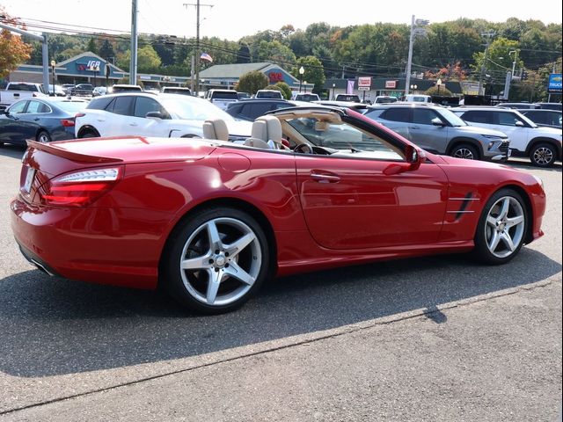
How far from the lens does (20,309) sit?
369 centimetres

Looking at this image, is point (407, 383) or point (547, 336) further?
point (547, 336)

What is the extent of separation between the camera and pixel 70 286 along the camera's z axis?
13.7ft

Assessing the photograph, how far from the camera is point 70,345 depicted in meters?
3.20

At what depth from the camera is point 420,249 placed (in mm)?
4602

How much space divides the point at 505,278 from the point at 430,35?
2.83 m

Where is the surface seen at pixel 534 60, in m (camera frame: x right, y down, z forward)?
(1.18, -0.71, 2.59)

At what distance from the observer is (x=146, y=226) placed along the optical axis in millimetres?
3396

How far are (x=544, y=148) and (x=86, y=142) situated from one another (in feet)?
50.3

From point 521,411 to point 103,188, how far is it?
2.59 metres

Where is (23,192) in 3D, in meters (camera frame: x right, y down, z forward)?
(-1.79, -0.12, 3.83)

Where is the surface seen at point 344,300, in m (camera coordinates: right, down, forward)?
(0.47, 0.67, 4.12)

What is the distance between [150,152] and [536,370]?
268 centimetres

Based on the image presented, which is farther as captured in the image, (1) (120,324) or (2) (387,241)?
(2) (387,241)

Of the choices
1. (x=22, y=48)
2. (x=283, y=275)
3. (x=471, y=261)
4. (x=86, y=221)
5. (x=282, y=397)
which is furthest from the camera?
(x=22, y=48)

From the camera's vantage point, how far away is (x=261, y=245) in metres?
3.82

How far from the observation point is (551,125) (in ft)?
60.6

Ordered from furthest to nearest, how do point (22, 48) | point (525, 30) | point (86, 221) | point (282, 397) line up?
point (22, 48), point (86, 221), point (282, 397), point (525, 30)

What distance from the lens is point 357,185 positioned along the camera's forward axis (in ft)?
13.7

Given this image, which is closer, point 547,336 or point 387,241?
point 547,336

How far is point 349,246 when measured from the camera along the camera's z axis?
13.9 feet

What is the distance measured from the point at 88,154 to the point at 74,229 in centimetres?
55

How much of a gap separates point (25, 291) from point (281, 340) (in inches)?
77.9
